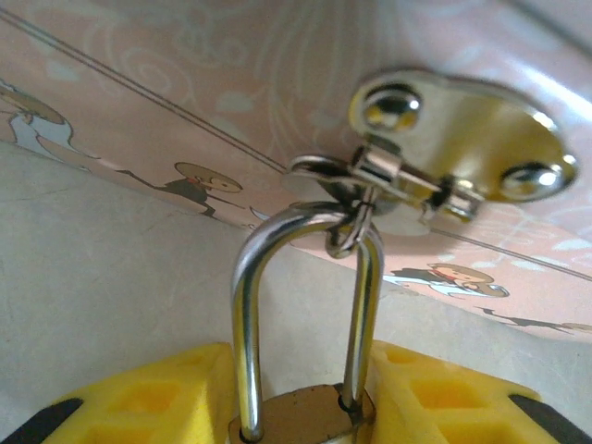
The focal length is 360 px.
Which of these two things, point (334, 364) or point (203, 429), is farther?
point (334, 364)

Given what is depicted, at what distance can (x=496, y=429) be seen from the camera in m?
0.058

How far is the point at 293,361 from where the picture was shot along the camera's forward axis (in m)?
0.100

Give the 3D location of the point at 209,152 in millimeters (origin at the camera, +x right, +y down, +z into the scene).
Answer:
(-15, -13, 65)

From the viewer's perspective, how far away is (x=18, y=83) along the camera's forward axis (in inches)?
2.44

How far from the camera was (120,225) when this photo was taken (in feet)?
0.302

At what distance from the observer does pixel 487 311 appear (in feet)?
0.383

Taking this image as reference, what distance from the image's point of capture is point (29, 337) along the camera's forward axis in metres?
0.081

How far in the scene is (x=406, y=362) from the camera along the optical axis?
0.077m

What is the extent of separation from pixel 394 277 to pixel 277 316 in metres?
0.037

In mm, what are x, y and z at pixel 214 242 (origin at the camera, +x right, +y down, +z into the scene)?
(-21, 5, 99)

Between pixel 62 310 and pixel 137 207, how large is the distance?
30 mm

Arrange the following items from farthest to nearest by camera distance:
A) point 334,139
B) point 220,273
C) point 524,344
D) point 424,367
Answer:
1. point 524,344
2. point 220,273
3. point 424,367
4. point 334,139

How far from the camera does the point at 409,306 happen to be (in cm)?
11.6

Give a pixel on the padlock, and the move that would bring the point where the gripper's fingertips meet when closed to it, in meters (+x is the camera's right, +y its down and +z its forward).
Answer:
(304, 414), offset (0.002, 0.005, -0.018)

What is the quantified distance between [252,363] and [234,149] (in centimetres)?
3.9

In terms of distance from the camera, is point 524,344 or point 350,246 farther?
point 524,344

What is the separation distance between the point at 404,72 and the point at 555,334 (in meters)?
0.129
